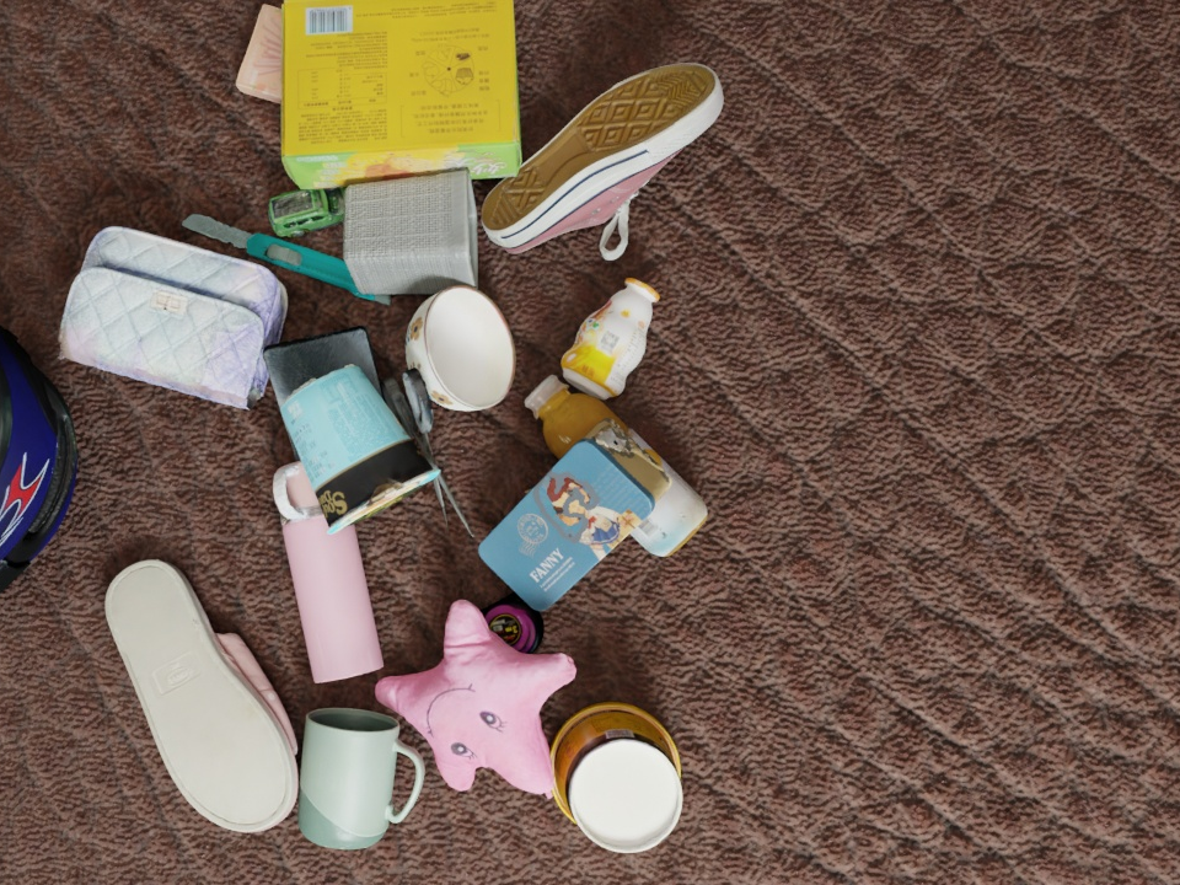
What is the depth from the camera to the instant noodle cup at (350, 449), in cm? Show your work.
Edges: (321, 376), (386, 507)
Real size parallel to the image plane ≈ 12.7 cm
Apparent size = √((386 - 321)² + (507 - 376)²) = 146 px
Focal length ≈ 1130 px
Depth = focal length × real size / apparent size = 1130 × 12.7 / 146 = 98.3 cm
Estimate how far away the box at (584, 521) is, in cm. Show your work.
Edges: (508, 586), (643, 450)
Real size parallel to the image plane ≈ 16.7 cm
Apparent size = √((643 - 508)² + (586 - 450)²) = 192 px
Depth = focal length × real size / apparent size = 1130 × 16.7 / 192 = 98.3 cm
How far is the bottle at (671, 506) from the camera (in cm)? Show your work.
Edges: (537, 386), (690, 539)
Real size parallel to the image plane ≈ 19.4 cm
Apparent size = √((690 - 537)² + (539 - 386)²) = 216 px
Depth = focal length × real size / apparent size = 1130 × 19.4 / 216 = 101.5 cm
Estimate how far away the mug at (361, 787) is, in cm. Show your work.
Edges: (359, 709), (359, 850)
Real size parallel to the image plane ≈ 12.5 cm
Apparent size = 850 - 709 = 141 px
Depth = focal length × real size / apparent size = 1130 × 12.5 / 141 = 100.2 cm
